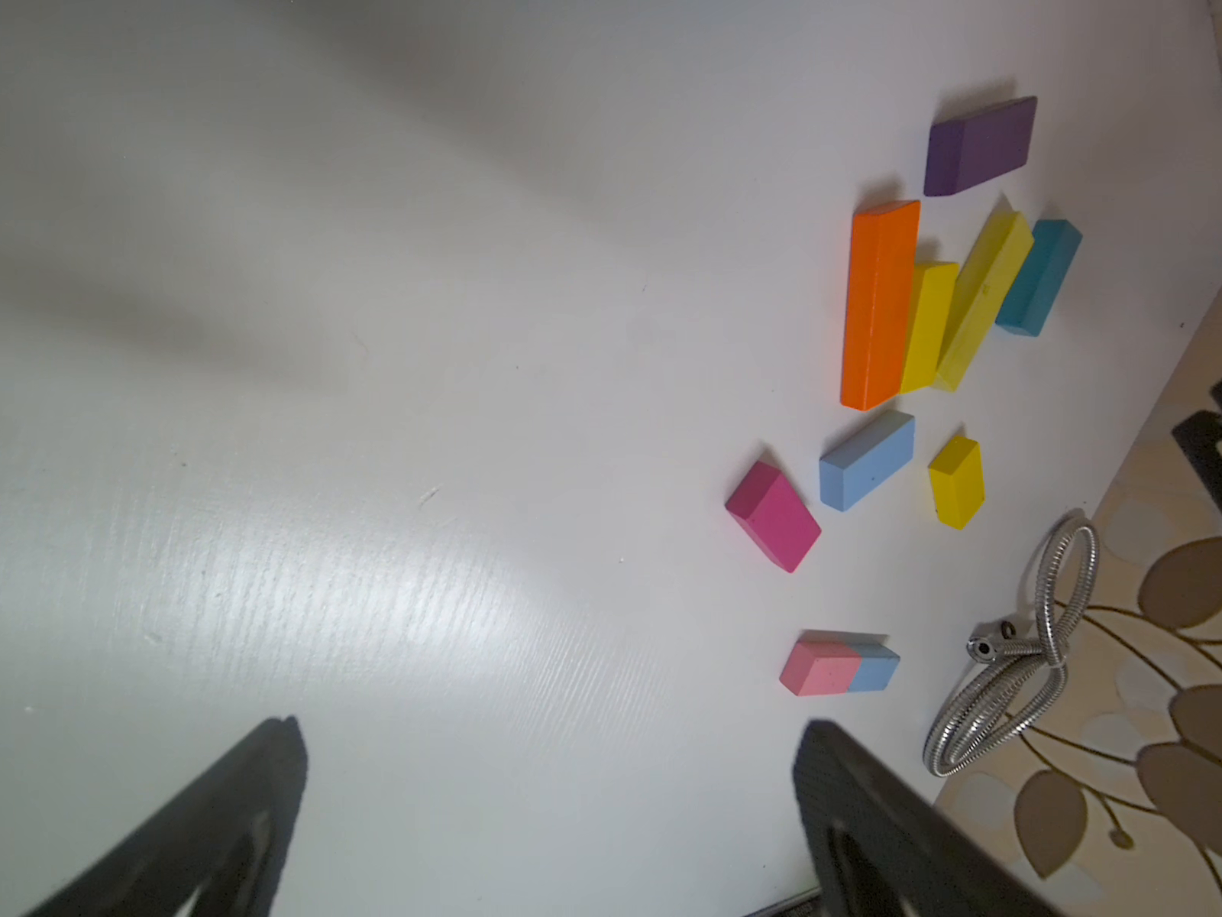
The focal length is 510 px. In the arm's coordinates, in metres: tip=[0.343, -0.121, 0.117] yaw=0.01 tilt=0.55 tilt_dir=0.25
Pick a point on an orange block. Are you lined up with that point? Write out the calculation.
Orange block: at (885, 227)
Spot straight below the gripper: (402, 521)
Error right in the image ≈ 0.216 m
Error up in the image ≈ 0.093 m
Image right, in the arm's axes = (cos(yaw), sin(yaw)) = (cos(0.01), sin(0.01)) = (1.000, 0.010)
Image up, in the arm's axes = (-sin(yaw), cos(yaw)) = (-0.010, 1.000)
Move = error right · image right + error up · image up = 0.216 · (1.000, 0.010) + 0.093 · (-0.010, 1.000) = (0.215, 0.095) m
Goal = tip + move = (0.343, -0.121) + (0.215, 0.095) = (0.558, -0.026) m
Distance to move = √(0.215² + 0.095²) = 0.235 m
Lined up (within 0.02 m)? 0.235 ≥ 0.02, so no
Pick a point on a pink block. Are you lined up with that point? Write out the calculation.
Pink block: at (763, 504)
Spot straight below the gripper: (402, 521)
Error right in the image ≈ 0.166 m
Error up in the image ≈ -0.025 m (as if seen from straight overhead; perspective puts the point's pixel above the landing spot)
Image right, in the arm's axes = (cos(yaw), sin(yaw)) = (cos(0.01), sin(0.01)) = (1.000, 0.010)
Image up, in the arm's axes = (-sin(yaw), cos(yaw)) = (-0.010, 1.000)
Move = error right · image right + error up · image up = 0.166 · (1.000, 0.010) + (-0.025) · (-0.010, 1.000) = (0.166, -0.023) m
Goal = tip + move = (0.343, -0.121) + (0.166, -0.023) = (0.509, -0.144) m
Distance to move = √(0.166² + (-0.023)²) = 0.168 m
Lined up (within 0.02 m)? 0.168 ≥ 0.02, so no
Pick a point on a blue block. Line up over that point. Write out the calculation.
Blue block: at (875, 450)
Spot straight below the gripper: (402, 521)
Error right in the image ≈ 0.250 m
Error up in the image ≈ -0.011 m (as if seen from straight overhead; perspective puts the point's pixel above the landing spot)
Image right, in the arm's axes = (cos(yaw), sin(yaw)) = (cos(0.01), sin(0.01)) = (1.000, 0.010)
Image up, in the arm's axes = (-sin(yaw), cos(yaw)) = (-0.010, 1.000)
Move = error right · image right + error up · image up = 0.250 · (1.000, 0.010) + (-0.011) · (-0.010, 1.000) = (0.250, -0.008) m
Goal = tip + move = (0.343, -0.121) + (0.250, -0.008) = (0.593, -0.129) m
Distance to move = √(0.250² + (-0.008)²) = 0.250 m
Already lined up (within 0.02 m)? 0.250 ≥ 0.02, so no
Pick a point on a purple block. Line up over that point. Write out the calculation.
Purple block: at (977, 144)
Spot straight below the gripper: (402, 521)
Error right in the image ≈ 0.271 m
Error up in the image ≈ 0.127 m
Image right, in the arm's axes = (cos(yaw), sin(yaw)) = (cos(0.01), sin(0.01)) = (1.000, 0.010)
Image up, in the arm's axes = (-sin(yaw), cos(yaw)) = (-0.010, 1.000)
Move = error right · image right + error up · image up = 0.271 · (1.000, 0.010) + 0.127 · (-0.010, 1.000) = (0.270, 0.130) m
Goal = tip + move = (0.343, -0.121) + (0.270, 0.130) = (0.613, 0.009) m
Distance to move = √(0.270² + 0.130²) = 0.300 m
Already lined up (within 0.02 m)? 0.300 ≥ 0.02, so no
